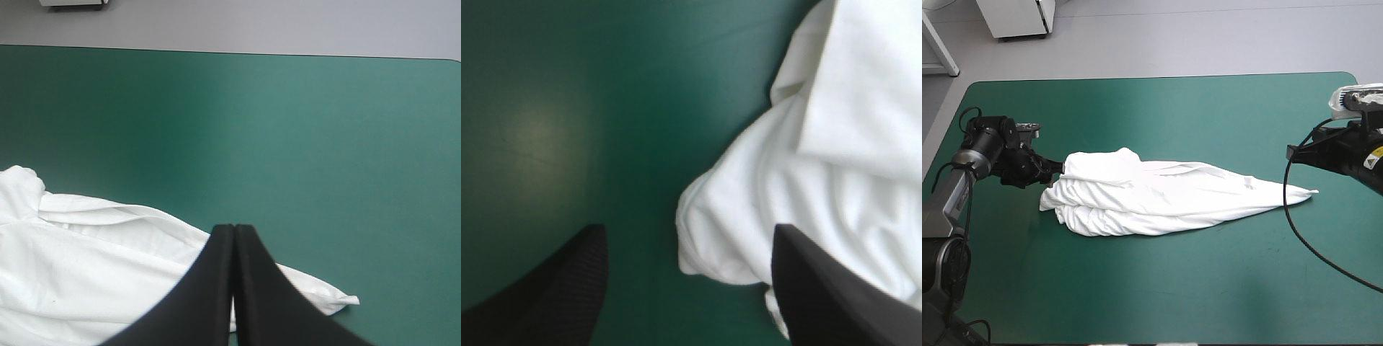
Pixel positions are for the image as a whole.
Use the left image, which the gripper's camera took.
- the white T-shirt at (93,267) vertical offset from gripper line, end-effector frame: 0.213 m down
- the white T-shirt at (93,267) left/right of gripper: left
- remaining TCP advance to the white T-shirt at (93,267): 0.265 m
